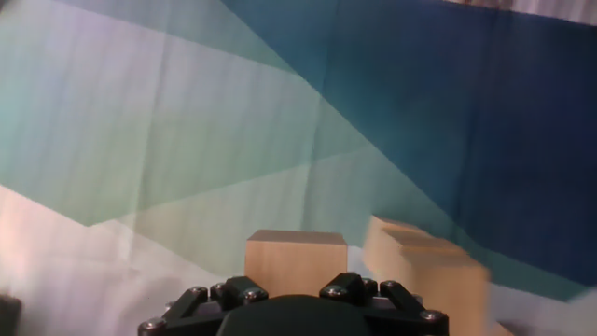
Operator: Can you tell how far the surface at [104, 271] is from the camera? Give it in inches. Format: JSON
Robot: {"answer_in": 18.0}
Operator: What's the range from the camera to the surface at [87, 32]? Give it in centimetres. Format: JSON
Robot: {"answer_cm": 46.1}
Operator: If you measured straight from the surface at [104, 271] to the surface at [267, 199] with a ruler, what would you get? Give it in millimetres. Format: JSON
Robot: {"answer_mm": 194}
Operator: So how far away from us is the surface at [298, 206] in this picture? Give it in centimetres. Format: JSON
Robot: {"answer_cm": 44.3}
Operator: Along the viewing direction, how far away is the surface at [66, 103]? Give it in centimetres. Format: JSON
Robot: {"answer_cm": 46.3}
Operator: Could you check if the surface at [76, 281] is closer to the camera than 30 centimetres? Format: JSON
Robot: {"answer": false}
